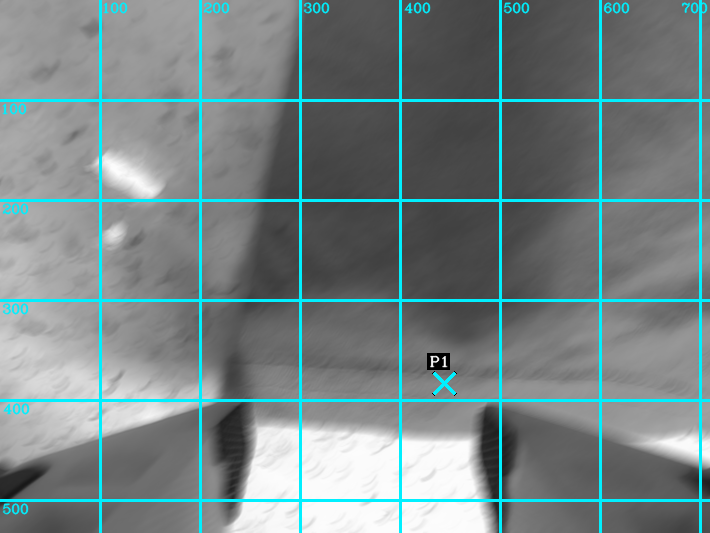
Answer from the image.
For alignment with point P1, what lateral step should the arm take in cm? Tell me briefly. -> 2.1 cm right to line up with point P1.
